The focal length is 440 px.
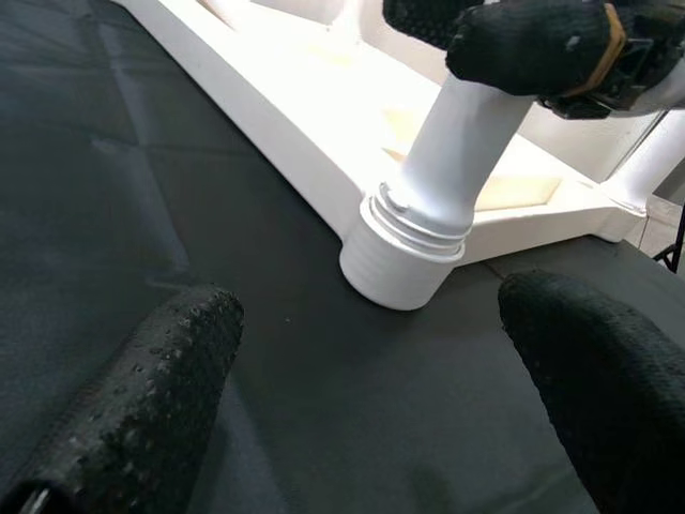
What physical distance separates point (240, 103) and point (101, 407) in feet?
0.84

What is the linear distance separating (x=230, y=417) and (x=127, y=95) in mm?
232

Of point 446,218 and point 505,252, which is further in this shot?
point 505,252

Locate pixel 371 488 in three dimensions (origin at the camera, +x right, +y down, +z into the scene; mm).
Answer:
(7, 64, 122)

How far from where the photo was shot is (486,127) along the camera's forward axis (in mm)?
155

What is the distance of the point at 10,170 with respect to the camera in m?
0.17

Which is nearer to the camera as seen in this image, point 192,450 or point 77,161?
point 192,450

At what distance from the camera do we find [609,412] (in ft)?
0.22

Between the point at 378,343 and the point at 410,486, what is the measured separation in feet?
0.19

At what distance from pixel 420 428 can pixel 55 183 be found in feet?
0.56

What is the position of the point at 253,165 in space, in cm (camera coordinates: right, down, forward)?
(-5.5, -5.6, 25.6)

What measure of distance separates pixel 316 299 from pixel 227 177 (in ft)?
0.31

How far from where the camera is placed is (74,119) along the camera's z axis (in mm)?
220

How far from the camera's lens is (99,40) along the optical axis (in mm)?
334

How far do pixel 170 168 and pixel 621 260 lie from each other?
1.434 feet

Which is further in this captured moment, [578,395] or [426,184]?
[426,184]

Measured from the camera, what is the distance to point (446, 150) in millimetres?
163

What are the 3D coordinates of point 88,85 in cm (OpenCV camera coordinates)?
(-15.5, -10.6, 25.9)

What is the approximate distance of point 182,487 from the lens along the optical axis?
0.07 m

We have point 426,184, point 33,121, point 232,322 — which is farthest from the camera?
point 33,121

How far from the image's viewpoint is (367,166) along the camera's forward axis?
21.7 cm

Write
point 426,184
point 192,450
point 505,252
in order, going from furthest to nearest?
point 505,252 → point 426,184 → point 192,450

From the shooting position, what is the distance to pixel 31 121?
0.20 meters
